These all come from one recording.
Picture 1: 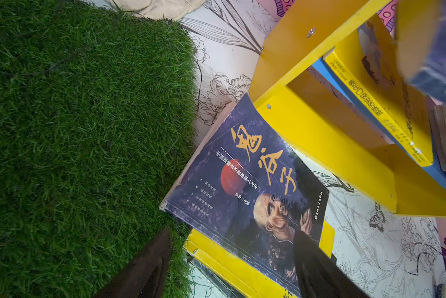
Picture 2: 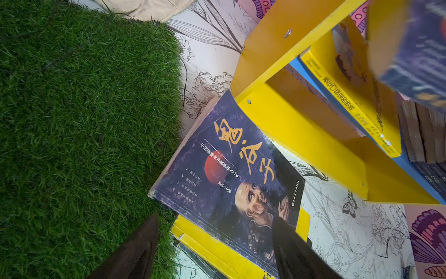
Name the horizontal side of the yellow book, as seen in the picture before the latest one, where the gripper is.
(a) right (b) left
(b)
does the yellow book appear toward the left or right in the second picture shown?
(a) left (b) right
(b)
